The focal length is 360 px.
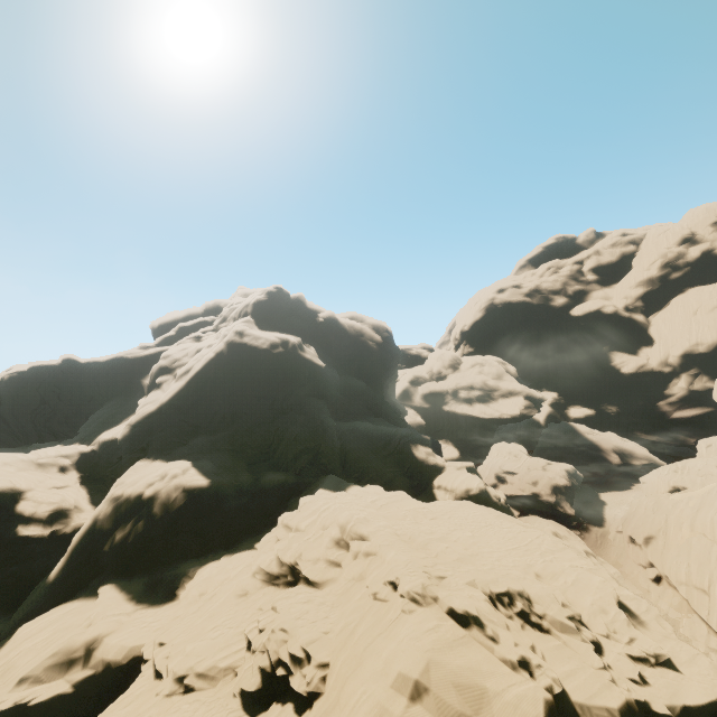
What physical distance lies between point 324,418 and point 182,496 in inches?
738

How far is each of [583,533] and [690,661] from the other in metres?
32.9

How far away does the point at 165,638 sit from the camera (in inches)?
798

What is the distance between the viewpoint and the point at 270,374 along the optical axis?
45.2 metres

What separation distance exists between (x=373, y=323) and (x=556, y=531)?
156ft

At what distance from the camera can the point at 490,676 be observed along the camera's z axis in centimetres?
1454

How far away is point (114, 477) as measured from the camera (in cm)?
3800

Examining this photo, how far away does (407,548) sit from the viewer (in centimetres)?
2278

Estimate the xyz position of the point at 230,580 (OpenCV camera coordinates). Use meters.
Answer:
(-8.58, 14.87, 23.97)

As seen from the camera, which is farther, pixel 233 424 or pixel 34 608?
pixel 233 424

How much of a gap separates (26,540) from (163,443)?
40.7 ft

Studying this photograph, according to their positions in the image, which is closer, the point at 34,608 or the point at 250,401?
the point at 34,608

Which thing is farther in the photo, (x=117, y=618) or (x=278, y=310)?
(x=278, y=310)

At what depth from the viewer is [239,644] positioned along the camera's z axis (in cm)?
1864

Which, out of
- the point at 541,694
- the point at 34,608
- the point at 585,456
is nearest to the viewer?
the point at 541,694

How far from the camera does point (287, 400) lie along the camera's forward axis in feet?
152

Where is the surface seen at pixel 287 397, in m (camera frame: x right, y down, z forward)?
(-9.19, 4.99, 46.31)

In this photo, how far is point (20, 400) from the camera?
49.4m

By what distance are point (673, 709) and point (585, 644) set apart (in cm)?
369

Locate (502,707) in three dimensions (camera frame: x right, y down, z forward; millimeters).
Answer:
(5434, 13172, 13531)

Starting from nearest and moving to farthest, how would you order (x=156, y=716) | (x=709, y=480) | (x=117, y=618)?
(x=156, y=716), (x=117, y=618), (x=709, y=480)

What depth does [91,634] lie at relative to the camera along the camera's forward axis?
70.8 ft

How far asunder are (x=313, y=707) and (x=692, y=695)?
18.2 m
